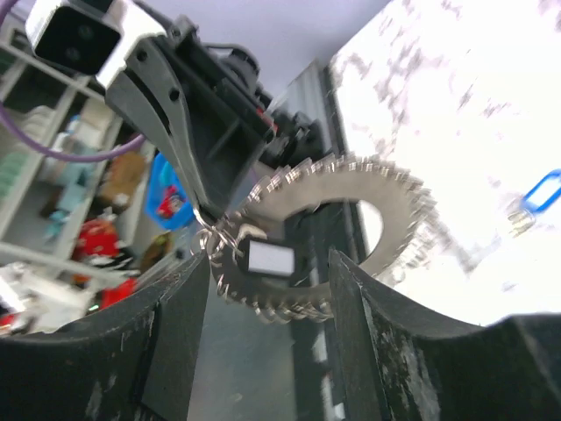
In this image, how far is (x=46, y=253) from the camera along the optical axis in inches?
85.03

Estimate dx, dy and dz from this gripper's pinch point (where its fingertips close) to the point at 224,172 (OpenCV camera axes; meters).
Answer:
(-0.028, -0.043, 0.053)

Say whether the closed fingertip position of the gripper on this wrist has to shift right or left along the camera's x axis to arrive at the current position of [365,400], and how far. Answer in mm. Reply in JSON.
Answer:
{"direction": "right", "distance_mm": 27}

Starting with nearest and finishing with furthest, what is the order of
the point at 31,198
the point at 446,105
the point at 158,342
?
the point at 158,342 < the point at 446,105 < the point at 31,198

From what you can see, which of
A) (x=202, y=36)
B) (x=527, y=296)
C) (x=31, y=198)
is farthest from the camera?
(x=31, y=198)

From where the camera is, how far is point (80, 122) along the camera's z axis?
238.2cm

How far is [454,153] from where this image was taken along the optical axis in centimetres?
41.3

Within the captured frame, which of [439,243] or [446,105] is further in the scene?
[446,105]

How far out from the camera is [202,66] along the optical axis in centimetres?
23.0

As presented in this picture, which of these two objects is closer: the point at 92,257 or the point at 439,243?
the point at 439,243

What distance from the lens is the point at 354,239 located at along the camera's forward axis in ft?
1.593

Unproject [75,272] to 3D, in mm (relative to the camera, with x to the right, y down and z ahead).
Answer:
(-1195, 346, 1968)

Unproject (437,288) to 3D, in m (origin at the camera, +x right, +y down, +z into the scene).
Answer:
(0.166, 0.082, 0.367)

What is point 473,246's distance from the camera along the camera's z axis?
355mm

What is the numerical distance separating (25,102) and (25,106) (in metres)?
0.036

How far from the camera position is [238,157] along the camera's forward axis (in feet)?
0.734

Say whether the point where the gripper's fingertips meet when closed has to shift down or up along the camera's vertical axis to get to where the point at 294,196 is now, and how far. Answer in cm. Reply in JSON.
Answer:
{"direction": "up", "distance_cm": 2.8}

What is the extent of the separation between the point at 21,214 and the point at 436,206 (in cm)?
255.1

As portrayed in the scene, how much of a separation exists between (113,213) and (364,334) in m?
2.523

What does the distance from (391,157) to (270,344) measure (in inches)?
13.10

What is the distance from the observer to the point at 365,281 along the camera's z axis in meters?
0.105

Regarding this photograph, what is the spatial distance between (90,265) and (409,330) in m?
2.297

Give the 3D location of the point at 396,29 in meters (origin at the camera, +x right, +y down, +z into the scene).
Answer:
(0.197, -0.317, 0.590)

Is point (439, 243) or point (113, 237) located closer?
point (439, 243)

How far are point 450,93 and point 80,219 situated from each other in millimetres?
2170

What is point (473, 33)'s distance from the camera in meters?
0.459

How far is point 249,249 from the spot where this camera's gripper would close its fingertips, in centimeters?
1.7
